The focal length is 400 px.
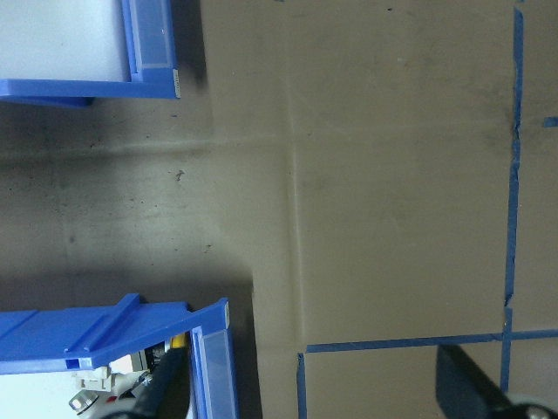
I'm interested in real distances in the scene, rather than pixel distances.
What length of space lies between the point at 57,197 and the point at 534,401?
0.59 m

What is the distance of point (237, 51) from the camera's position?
40.5 cm

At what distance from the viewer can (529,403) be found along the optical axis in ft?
1.57

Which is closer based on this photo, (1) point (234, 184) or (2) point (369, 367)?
(1) point (234, 184)

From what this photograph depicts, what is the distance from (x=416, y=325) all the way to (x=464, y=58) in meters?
0.29

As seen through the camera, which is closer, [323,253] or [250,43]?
[250,43]

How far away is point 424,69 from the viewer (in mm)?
408

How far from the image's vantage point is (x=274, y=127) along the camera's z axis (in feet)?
1.37

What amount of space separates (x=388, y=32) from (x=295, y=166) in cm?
16.2

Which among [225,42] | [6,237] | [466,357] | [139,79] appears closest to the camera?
[466,357]

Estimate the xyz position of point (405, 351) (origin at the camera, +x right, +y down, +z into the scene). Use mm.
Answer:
(142, 164, 465)

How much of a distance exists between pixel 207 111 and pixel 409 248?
0.856 feet

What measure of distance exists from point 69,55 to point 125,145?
0.320ft

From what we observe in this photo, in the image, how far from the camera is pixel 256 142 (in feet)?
1.38

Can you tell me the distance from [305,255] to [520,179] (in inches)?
9.55

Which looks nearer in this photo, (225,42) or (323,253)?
(225,42)

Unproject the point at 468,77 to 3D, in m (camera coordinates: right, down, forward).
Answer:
(0.189, -0.134, 0.410)

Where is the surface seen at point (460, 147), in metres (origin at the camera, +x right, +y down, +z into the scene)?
(0.187, -0.065, 0.422)

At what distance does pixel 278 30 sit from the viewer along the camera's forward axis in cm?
40.1

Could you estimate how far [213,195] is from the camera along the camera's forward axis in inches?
17.01

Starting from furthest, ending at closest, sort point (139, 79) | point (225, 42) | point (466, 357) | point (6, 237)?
point (6, 237)
point (225, 42)
point (139, 79)
point (466, 357)

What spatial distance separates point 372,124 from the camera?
0.42 meters

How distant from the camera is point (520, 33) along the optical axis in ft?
1.32
